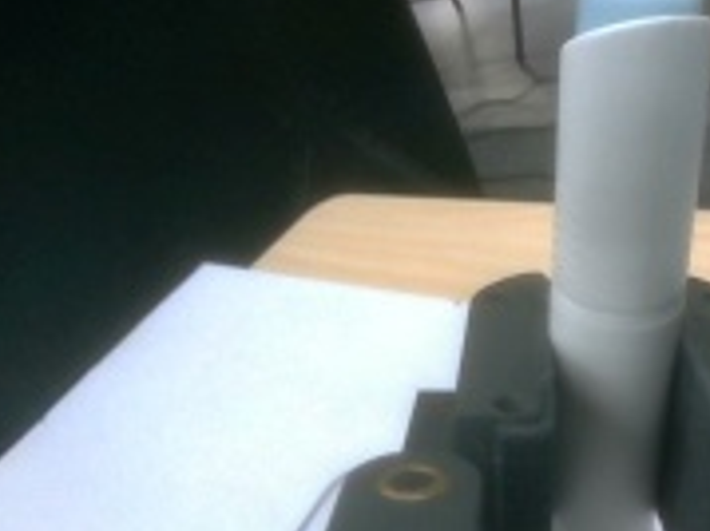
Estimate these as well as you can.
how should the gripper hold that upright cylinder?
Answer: gently but firmly, keeping it upright
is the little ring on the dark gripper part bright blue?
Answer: gold
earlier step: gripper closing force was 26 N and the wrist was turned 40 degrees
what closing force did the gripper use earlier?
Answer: 26 N
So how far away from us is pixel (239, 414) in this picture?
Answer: 401 millimeters
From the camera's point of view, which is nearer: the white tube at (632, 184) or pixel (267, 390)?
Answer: the white tube at (632, 184)
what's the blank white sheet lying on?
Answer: the white sheet is lying on a light wooden tabletop.
